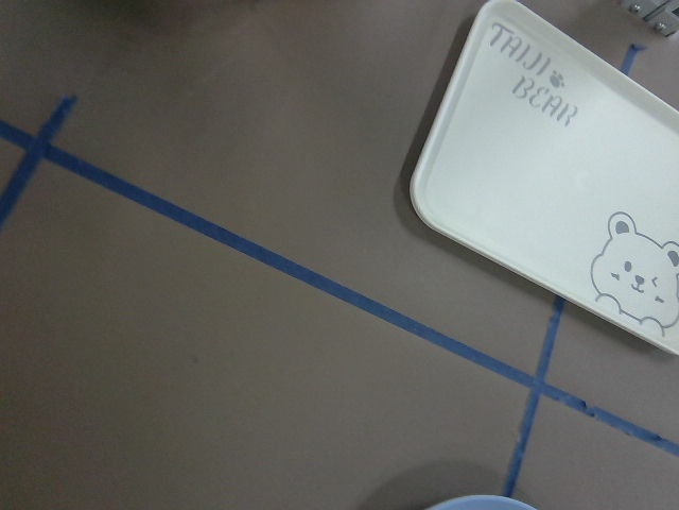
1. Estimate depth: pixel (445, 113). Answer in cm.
40.5 centimetres
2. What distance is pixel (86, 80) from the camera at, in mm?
334 millimetres
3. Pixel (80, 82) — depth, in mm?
332 millimetres
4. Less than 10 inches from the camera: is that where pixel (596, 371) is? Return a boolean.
false
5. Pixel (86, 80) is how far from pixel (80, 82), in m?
0.004 metres
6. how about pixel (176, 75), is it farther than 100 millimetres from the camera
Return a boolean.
true
